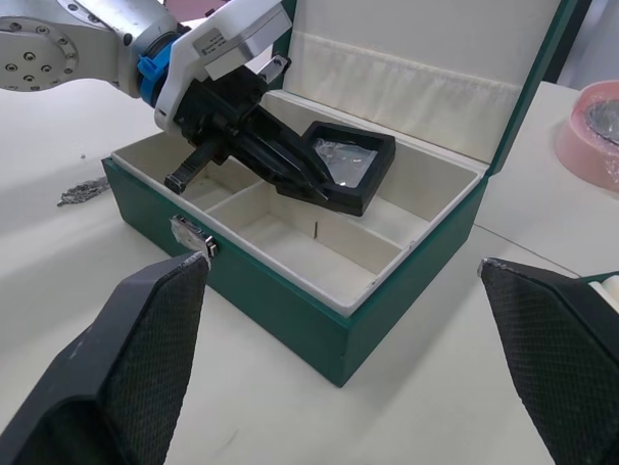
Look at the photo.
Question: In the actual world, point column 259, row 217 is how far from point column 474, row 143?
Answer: roughly 17.3 cm

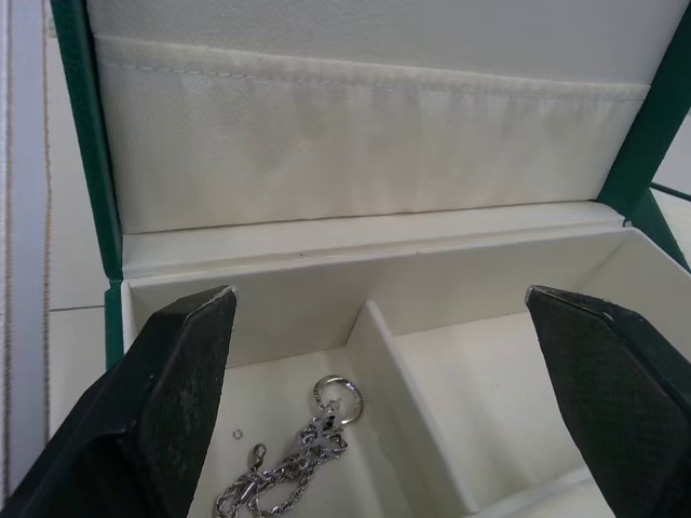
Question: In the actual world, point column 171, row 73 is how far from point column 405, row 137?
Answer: roughly 7.7 cm

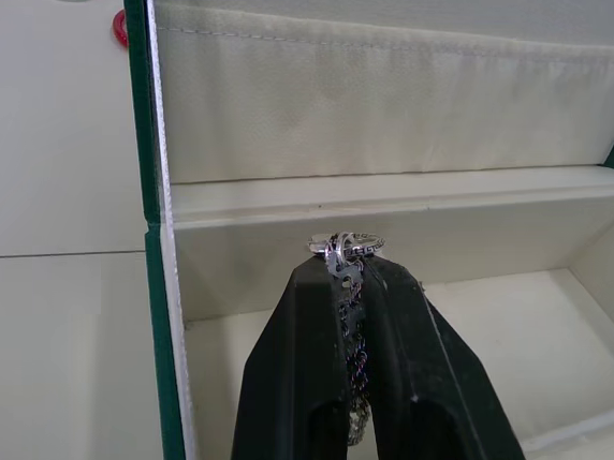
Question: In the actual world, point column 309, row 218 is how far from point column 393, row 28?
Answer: roughly 6.8 cm

